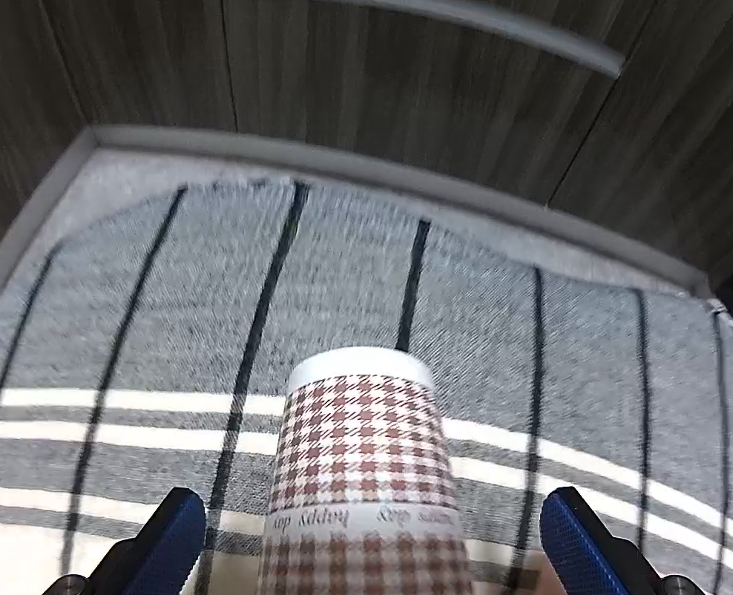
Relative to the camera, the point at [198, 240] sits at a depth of 217 millimeters.
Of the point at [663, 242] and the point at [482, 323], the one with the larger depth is the point at [663, 242].
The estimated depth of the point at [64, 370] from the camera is 176 millimeters.
